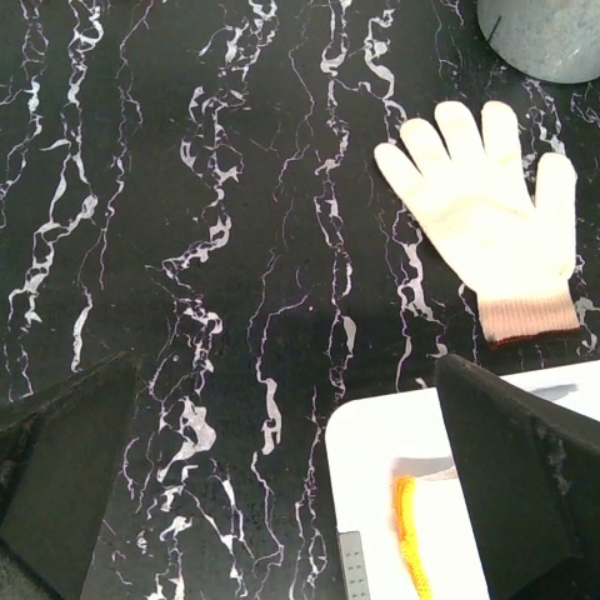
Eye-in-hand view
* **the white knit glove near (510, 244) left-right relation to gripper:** Right.
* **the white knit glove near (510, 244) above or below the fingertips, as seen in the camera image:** Above.
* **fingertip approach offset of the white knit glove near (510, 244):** 19.4 centimeters.
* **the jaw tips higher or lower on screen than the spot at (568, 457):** Higher.
